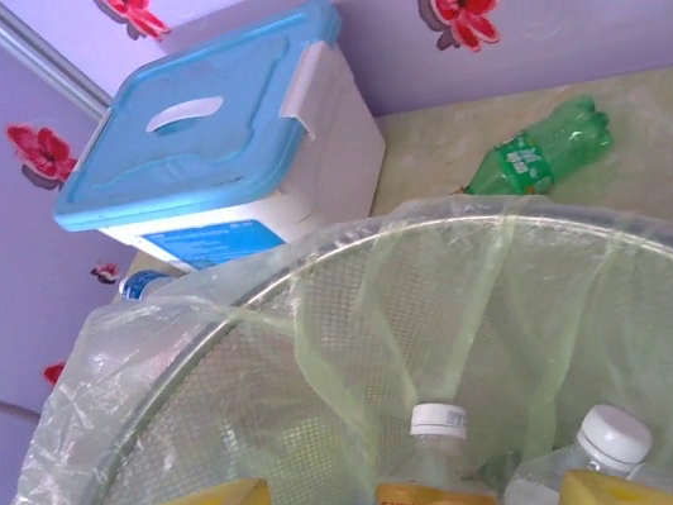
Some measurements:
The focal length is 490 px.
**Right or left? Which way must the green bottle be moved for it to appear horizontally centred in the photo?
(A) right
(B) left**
(B)

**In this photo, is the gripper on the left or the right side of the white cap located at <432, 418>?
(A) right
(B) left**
(B)

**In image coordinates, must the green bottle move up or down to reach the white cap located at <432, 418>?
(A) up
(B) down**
(B)

